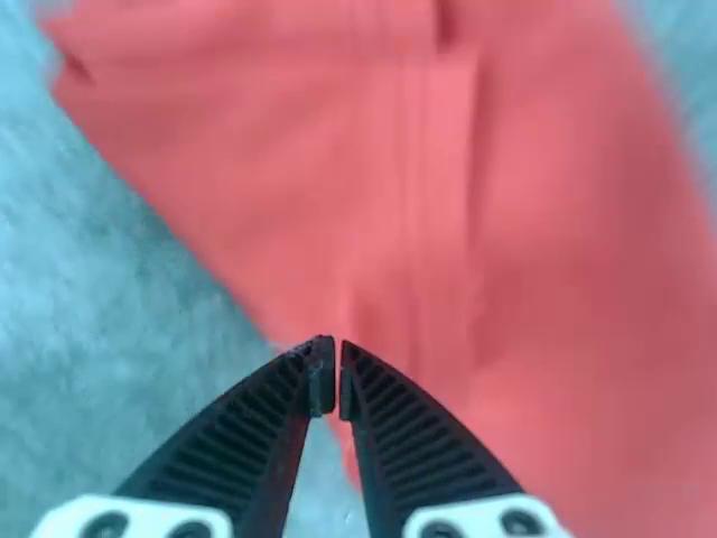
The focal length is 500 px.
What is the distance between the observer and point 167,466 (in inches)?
3.34

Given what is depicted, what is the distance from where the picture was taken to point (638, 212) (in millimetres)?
143

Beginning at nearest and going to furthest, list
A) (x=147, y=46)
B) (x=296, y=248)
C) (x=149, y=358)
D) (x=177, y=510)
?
(x=177, y=510) → (x=147, y=46) → (x=296, y=248) → (x=149, y=358)

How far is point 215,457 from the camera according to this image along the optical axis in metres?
0.089

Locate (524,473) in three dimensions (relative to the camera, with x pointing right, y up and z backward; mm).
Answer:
(54, -71, -178)

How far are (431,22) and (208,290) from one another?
99 millimetres

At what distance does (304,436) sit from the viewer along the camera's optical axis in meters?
0.115

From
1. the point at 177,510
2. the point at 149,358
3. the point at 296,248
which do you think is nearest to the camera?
the point at 177,510

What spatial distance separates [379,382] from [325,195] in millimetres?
52

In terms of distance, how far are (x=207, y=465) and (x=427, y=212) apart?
0.085 m

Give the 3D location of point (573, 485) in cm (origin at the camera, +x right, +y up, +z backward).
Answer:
(7.2, -7.7, -18.0)

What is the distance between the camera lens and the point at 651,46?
132 mm

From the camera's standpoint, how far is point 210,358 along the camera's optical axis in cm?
16.6

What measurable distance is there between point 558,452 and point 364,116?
129mm

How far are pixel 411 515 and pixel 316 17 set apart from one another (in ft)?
0.349

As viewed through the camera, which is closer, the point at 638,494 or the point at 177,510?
the point at 177,510

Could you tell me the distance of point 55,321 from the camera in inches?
6.32

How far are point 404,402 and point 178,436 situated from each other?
45 millimetres

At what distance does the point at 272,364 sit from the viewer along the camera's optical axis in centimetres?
11.7

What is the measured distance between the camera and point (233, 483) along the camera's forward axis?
83mm

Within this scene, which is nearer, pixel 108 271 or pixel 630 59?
pixel 630 59

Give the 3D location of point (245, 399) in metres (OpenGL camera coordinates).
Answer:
(-0.026, -0.027, -0.106)

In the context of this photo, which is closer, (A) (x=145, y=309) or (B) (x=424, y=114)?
(B) (x=424, y=114)
